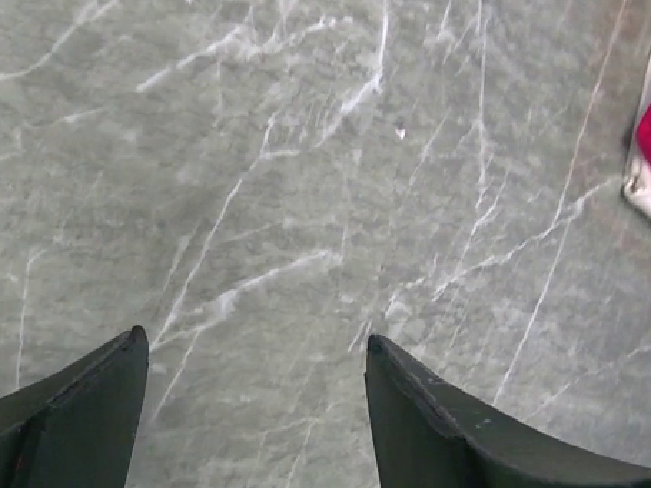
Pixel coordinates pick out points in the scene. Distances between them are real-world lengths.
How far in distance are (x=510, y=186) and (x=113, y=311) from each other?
34.9 centimetres

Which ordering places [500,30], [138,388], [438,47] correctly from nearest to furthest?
[138,388] < [438,47] < [500,30]

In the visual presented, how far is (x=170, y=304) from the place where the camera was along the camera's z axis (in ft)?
1.024

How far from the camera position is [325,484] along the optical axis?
1.210ft

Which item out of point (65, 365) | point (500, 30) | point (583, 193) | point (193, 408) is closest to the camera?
point (65, 365)

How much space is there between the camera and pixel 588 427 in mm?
554

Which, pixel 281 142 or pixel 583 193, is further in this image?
pixel 583 193

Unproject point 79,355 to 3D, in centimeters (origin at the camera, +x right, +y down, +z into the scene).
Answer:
(-12.9, 5.8, 28.1)

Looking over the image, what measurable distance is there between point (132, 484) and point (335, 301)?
0.561 feet

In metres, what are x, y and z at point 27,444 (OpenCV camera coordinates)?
(-0.043, 0.029, 0.076)

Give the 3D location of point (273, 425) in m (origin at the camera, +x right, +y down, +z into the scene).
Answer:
(-0.033, 0.115, 0.348)

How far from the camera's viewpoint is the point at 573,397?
54.0 centimetres

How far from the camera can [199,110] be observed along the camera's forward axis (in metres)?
0.329

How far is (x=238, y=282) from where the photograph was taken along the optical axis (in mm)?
338

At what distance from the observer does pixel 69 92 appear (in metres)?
0.286

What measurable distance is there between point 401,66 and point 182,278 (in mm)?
231

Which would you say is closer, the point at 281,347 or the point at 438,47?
the point at 281,347

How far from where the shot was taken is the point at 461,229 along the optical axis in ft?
1.500

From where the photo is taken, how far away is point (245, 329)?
1.114 feet

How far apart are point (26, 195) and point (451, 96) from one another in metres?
0.323

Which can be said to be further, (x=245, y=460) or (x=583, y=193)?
(x=583, y=193)

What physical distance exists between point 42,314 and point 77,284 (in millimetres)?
23

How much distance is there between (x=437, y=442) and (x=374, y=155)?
335 mm
